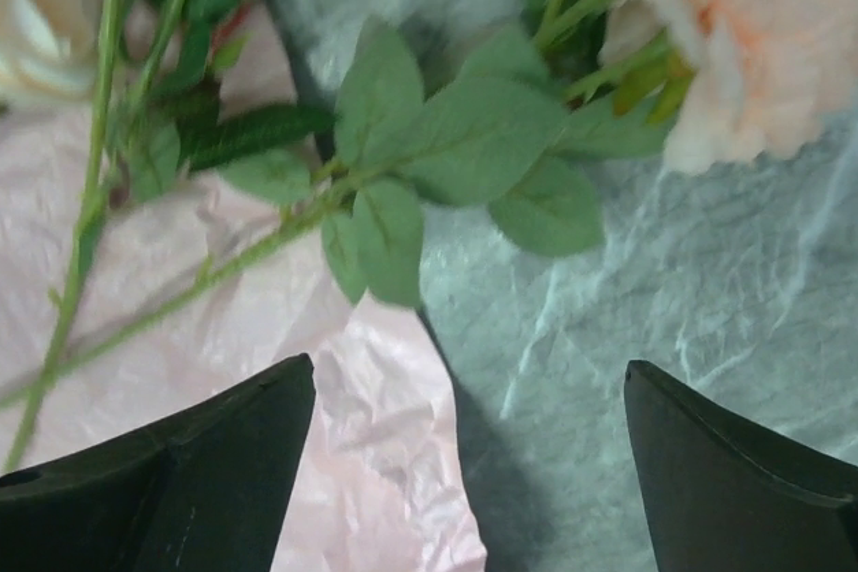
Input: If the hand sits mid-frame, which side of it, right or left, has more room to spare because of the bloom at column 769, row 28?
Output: left
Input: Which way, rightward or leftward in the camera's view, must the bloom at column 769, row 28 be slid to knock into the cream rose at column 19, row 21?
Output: leftward
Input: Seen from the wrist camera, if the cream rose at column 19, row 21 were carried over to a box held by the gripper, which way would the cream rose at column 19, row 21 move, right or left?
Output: right
